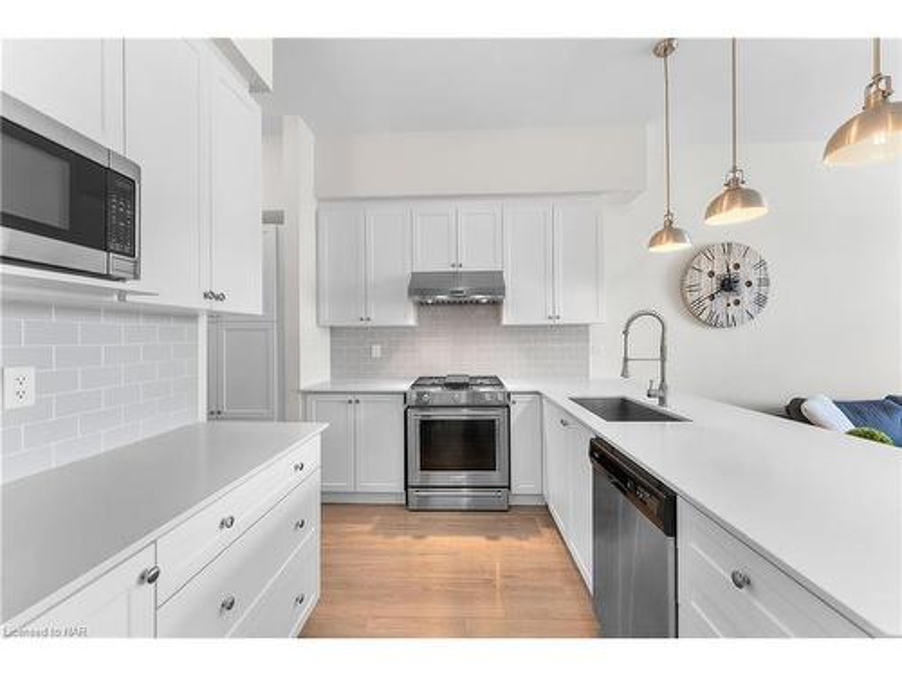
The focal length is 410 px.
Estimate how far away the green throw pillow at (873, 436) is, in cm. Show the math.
Edge pixels: (847, 431), (893, 442)
Actual size: about 21.9 cm
Size in pixels = sqrt((893 - 847)^2 + (442 - 431)^2) = 47 px
Distance = focal length * actual size / size in pixels = 410 * 21.9 / 47 = 191.0 cm
